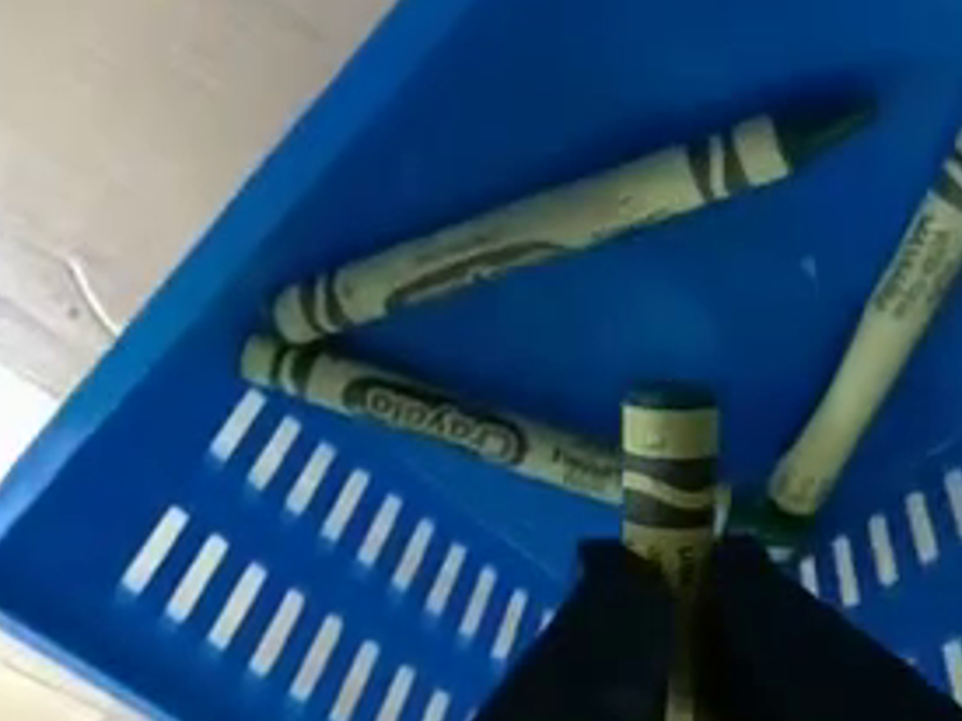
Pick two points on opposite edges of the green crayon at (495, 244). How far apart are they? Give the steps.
Actual span ≈ 8.9 cm
Edge pixels: (274, 322), (871, 113)
Span in the image = √((871 - 274)² + (322 - 113)²) = 633 px
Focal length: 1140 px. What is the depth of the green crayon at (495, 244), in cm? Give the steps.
Depth = focal length × actual span / span in the image = 1140 × 8.9 / 633 = 16.0 cm
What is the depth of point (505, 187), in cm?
15.9
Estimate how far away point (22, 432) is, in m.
0.20
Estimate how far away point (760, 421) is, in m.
0.18
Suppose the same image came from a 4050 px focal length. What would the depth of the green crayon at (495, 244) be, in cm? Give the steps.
Depth = focal length × actual span / span in the image = 4050 × 8.9 / 633 = 56.9 cm
